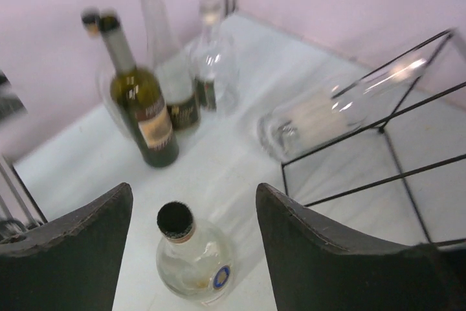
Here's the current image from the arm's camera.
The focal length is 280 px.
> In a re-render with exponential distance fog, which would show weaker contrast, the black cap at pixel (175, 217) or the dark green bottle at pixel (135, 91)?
the dark green bottle
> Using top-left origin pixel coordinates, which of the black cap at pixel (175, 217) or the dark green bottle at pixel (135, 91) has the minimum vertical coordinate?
the dark green bottle
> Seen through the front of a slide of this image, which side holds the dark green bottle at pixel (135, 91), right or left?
left
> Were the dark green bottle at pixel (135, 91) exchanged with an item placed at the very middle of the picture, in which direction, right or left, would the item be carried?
left
